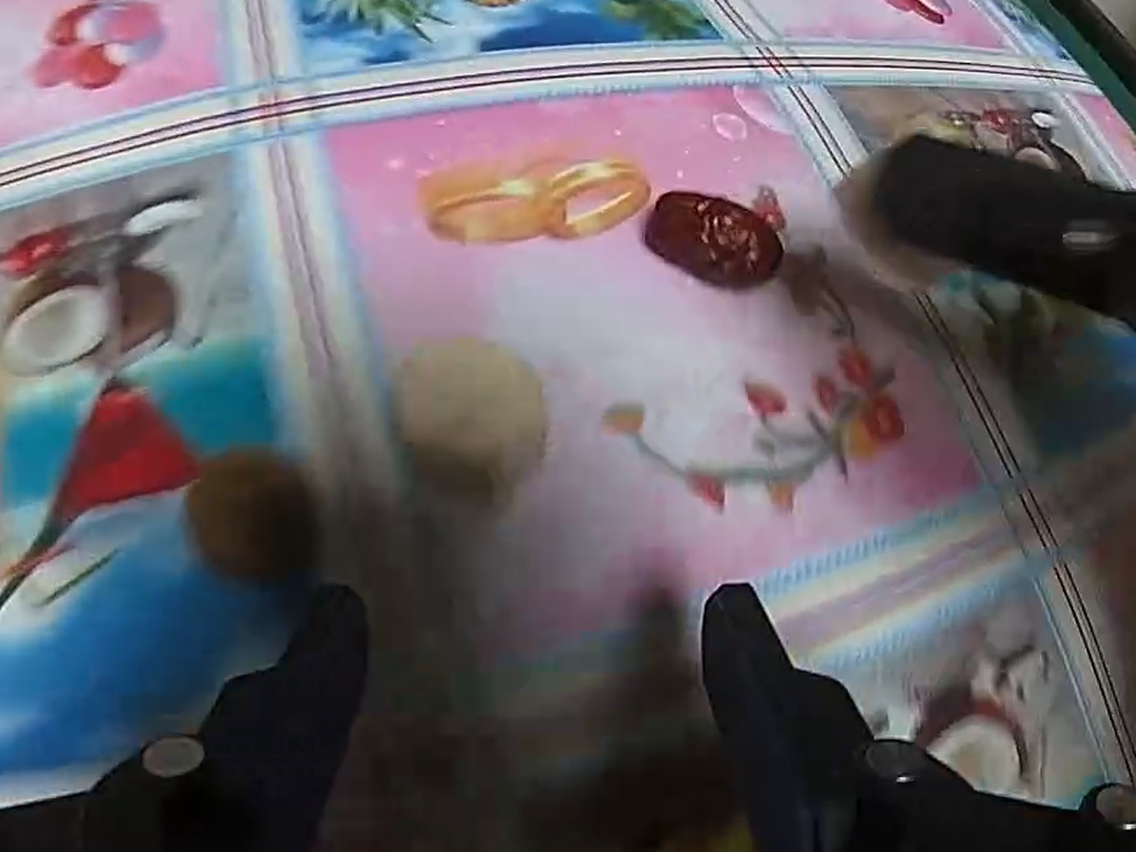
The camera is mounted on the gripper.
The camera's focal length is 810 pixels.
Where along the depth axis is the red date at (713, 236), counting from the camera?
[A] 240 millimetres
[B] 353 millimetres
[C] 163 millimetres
[C]
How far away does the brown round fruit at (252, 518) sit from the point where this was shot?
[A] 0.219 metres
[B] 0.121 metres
[B]
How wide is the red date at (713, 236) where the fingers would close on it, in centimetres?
1.9 centimetres
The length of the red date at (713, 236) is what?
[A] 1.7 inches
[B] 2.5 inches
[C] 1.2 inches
[C]
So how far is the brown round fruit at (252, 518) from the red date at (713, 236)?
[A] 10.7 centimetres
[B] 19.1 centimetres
[A]
